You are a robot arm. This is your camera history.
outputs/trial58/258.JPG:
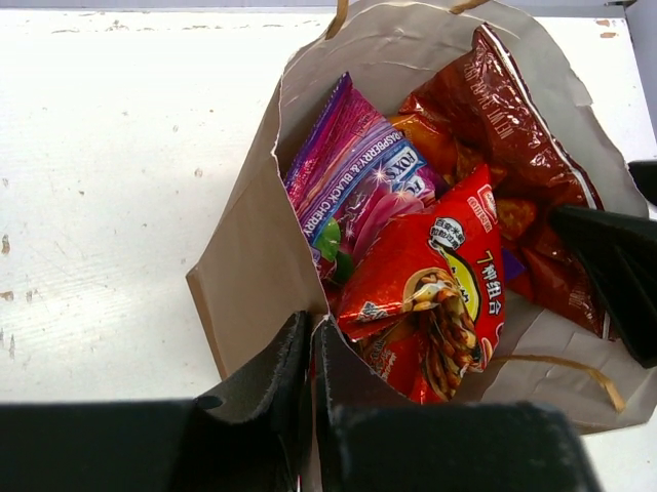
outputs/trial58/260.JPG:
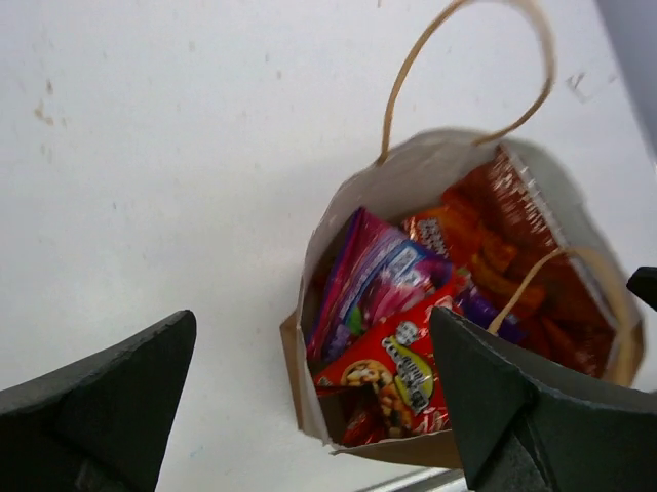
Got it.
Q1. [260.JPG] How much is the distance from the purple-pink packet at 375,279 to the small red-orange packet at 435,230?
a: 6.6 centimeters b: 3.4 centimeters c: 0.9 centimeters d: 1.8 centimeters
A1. a

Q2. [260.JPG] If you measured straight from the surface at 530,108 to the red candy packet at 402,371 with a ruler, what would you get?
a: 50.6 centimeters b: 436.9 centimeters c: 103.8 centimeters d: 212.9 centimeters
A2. a

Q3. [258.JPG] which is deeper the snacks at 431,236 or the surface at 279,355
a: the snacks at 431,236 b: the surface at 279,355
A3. a

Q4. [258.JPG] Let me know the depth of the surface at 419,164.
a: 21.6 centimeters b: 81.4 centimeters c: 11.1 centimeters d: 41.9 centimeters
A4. a

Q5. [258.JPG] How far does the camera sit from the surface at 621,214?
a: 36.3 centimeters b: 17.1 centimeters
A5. b

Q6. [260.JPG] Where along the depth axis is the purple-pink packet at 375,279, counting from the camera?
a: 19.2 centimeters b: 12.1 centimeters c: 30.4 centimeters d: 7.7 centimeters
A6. c

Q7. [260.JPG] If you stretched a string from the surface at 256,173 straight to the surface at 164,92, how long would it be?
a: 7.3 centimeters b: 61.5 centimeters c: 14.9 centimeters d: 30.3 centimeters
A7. c

